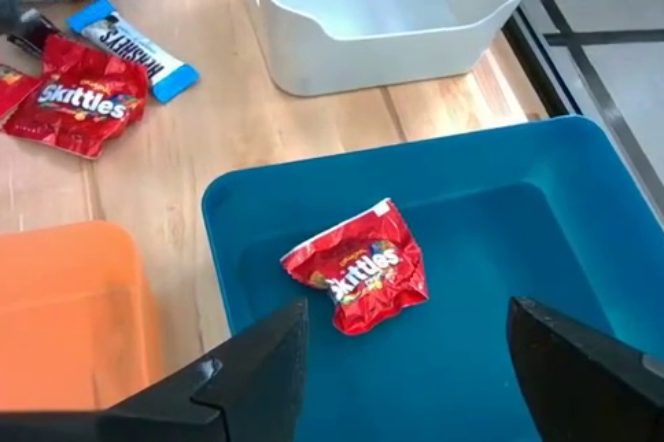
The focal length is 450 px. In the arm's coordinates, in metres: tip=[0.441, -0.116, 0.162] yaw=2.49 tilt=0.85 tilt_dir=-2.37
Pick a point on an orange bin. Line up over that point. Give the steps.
Orange bin: at (52, 338)
Going straight down, the gripper lands at: (349, 408)
Gap right in the picture ≈ -0.162 m
Gap up in the picture ≈ 0.031 m
Picture right, in the arm's axes = (cos(yaw), sin(yaw)) = (cos(2.49), sin(2.49)) = (-0.795, 0.606)
Picture up, in the arm's axes = (-sin(yaw), cos(yaw)) = (-0.606, -0.795)
Move = gap right × picture right + gap up × picture up = -0.162 × (-0.795, 0.606) + 0.031 × (-0.606, -0.795) = (0.110, -0.123) m
New position = tip + move = (0.441, -0.116) + (0.110, -0.123) = (0.551, -0.239) m
Distance to move = √(0.110² + (-0.123)²) = 0.165 m
Lined up already (within 0.02 m)? 0.165 ≥ 0.02, so no
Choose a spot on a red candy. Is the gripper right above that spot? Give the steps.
Red candy: at (357, 261)
Going straight down, the gripper lands at: (349, 408)
Gap right in the picture ≈ 0.000 m
Gap up in the picture ≈ 0.083 m
Picture right, in the arm's axes = (cos(yaw), sin(yaw)) = (cos(2.49), sin(2.49)) = (-0.795, 0.606)
Picture up, in the arm's axes = (-sin(yaw), cos(yaw)) = (-0.606, -0.795)
Move = gap right × picture right + gap up × picture up = 0.000 × (-0.795, 0.606) + 0.083 × (-0.606, -0.795) = (-0.050, -0.066) m
New position = tip + move = (0.441, -0.116) + (-0.050, -0.066) = (0.391, -0.182) m
Distance to move = √((-0.050)² + (-0.066)²) = 0.083 m
Lined up (within 0.02 m)? 0.083 ≥ 0.02, so no
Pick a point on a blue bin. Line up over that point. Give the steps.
Blue bin: at (519, 198)
Going straight down, the gripper lands at: (349, 408)
Gap right in the picture ≈ 0.123 m
Gap up in the picture ≈ 0.153 m
Picture right, in the arm's axes = (cos(yaw), sin(yaw)) = (cos(2.49), sin(2.49)) = (-0.795, 0.606)
Picture up, in the arm's axes = (-sin(yaw), cos(yaw)) = (-0.606, -0.795)
Move = gap right × picture right + gap up × picture up = 0.123 × (-0.795, 0.606) + 0.153 × (-0.606, -0.795) = (-0.191, -0.047) m
New position = tip + move = (0.441, -0.116) + (-0.191, -0.047) = (0.250, -0.163) m
Distance to move = √((-0.191)² + (-0.047)²) = 0.197 m
Lined up already (within 0.02 m)? 0.197 ≥ 0.02, so no
